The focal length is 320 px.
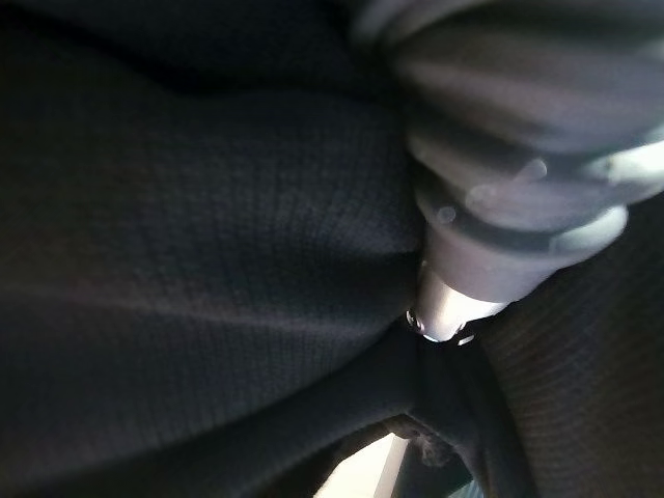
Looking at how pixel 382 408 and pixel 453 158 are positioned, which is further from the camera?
pixel 382 408

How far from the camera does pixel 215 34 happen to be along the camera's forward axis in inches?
2.05

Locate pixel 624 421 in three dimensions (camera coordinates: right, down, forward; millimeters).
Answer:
(66, 35, 74)

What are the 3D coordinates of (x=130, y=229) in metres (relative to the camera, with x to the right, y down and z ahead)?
(-0.035, -0.007, 0.054)

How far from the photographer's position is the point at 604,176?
2.09 inches

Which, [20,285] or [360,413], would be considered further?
[360,413]

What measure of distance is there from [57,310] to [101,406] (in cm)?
2.3

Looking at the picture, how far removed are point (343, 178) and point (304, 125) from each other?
0.012 m

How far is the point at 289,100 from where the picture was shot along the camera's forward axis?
5.5 centimetres

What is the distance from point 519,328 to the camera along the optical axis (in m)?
0.081

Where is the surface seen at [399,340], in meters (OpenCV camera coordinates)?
(0.016, 0.019, 0.086)

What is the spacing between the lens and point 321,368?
7.2 cm

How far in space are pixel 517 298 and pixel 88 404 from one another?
96 millimetres

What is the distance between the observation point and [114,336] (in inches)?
2.44

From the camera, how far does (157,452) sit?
0.071m

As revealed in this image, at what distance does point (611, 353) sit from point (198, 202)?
0.095m

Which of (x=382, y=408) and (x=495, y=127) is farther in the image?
(x=382, y=408)

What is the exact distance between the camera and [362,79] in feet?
0.197

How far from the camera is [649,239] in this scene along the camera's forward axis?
69mm

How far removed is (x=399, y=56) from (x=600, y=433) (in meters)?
0.096

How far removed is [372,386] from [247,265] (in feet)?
0.136
